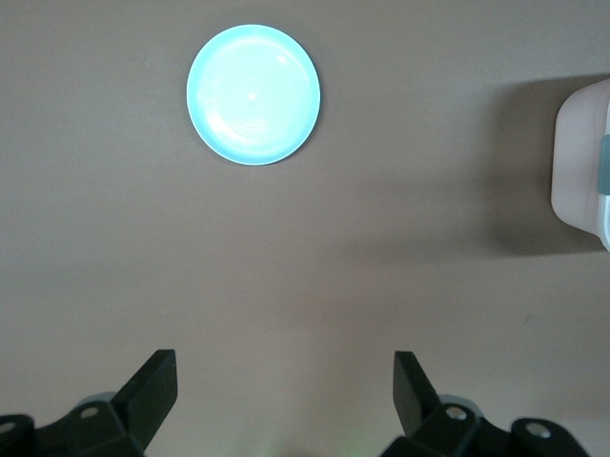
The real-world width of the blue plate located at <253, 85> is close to 185 mm.
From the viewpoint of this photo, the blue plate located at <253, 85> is 519 mm away.
